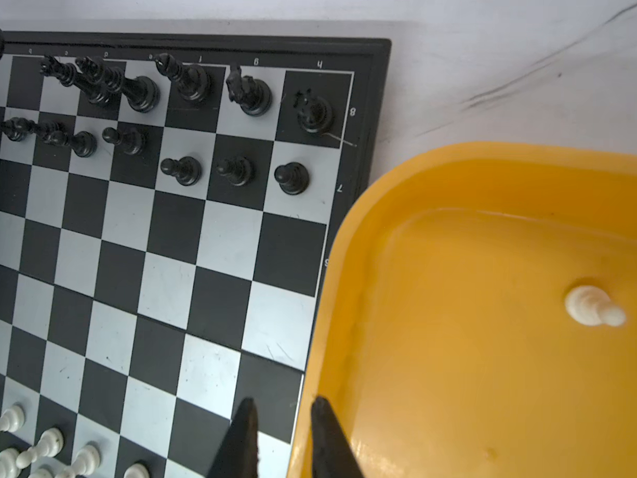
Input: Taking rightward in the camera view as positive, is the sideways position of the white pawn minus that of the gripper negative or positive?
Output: positive
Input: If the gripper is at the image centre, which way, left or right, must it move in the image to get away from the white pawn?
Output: left
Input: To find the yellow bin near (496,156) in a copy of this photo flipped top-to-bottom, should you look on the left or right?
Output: right
